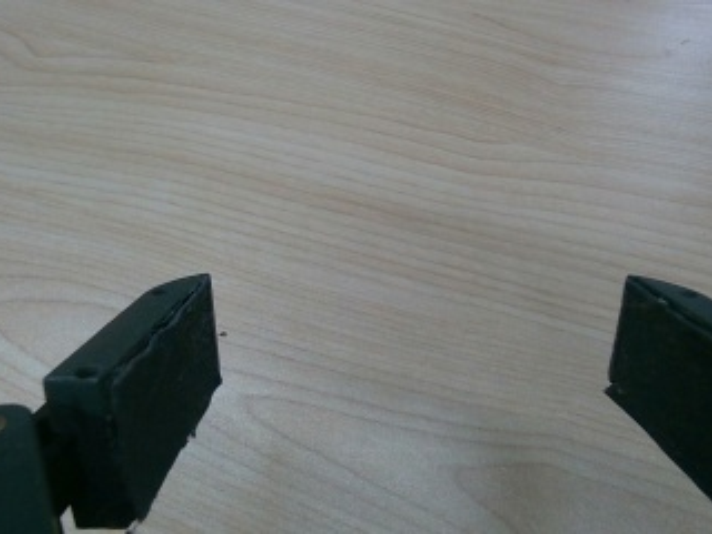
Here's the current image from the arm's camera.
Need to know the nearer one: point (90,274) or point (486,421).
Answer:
Point (486,421)
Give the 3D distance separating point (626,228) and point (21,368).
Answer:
19.7 cm
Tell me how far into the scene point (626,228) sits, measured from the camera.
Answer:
16.6 cm
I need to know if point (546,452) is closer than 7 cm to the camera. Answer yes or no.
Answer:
No
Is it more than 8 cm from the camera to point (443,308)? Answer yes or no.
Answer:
Yes
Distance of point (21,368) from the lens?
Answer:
14.0 cm
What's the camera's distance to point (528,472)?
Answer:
12.1 cm
